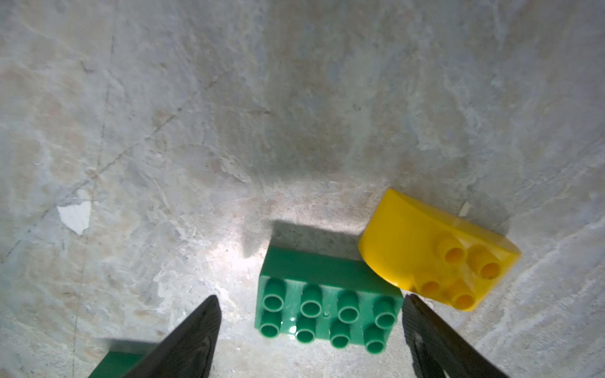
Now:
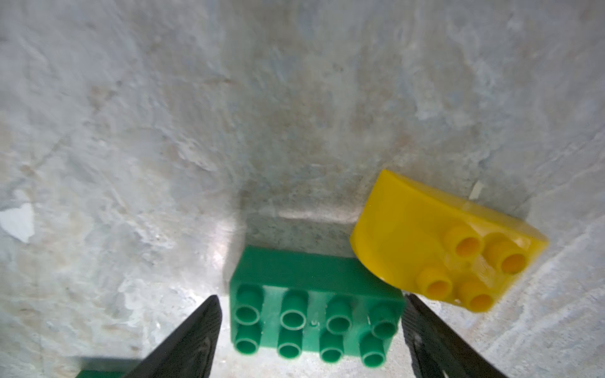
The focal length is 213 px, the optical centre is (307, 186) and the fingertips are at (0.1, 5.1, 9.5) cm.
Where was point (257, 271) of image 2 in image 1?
[281, 268]
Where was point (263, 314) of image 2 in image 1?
[285, 304]
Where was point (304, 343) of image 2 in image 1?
[317, 330]
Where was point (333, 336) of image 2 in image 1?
[342, 325]
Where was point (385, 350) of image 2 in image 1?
[385, 339]
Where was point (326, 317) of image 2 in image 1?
[337, 309]
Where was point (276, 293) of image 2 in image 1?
[297, 286]
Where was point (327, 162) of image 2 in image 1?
[343, 180]
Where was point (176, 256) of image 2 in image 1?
[208, 252]
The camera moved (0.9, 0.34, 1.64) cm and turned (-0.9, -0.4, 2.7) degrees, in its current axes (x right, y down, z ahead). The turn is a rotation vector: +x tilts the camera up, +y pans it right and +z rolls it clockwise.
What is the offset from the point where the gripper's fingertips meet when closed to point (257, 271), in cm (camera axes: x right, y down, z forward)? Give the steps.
In image 1: (281, 268)
Lens distortion: small
Without the rotation = (281, 268) rotated by (0.9, 0.4, -2.7) degrees = (286, 265)
Shift in x = 286 - 257 = 29 px
Pixels from centre = 286 - 307 = -21 px
Depth = (focal length * move right - pixels from centre * move ahead) / shift = (213 * 0.9 - (-21) * 1.64) / 29 = (191.7 - (-34.44)) / 29 = 226.14 / 29 = 7.8 cm
Right of the camera ≈ -1.8 cm
Down from the camera ≈ 2.9 cm
Offset = (right, down, depth) - fingertips = (-1.8, 2.9, 7.8) - (0.1, 5.1, 9.5) = (-1.9, -2.2, -1.7) cm
Would closing now pinch that exact spot? no
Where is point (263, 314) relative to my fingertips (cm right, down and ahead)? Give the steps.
In image 1: (285, 304)
Lens distortion: small
Without the rotation = (285, 304) rotated by (0.9, 0.4, -2.7) degrees = (292, 300)
Shift in x = 292 - 263 = 29 px
Pixels from centre = 292 - 307 = -15 px
Depth = (focal length * move right - pixels from centre * move ahead) / shift = (213 * 0.9 - (-15) * 1.64) / 29 = (191.7 - (-24.6)) / 29 = 216.3 / 29 = 7.5 cm
Right of the camera ≈ -1.6 cm
Down from the camera ≈ 4.2 cm
Offset = (right, down, depth) - fingertips = (-1.6, 4.2, 7.5) - (0.1, 5.1, 9.5) = (-1.7, -0.9, -2.0) cm
Would closing now pinch that exact spot? maybe
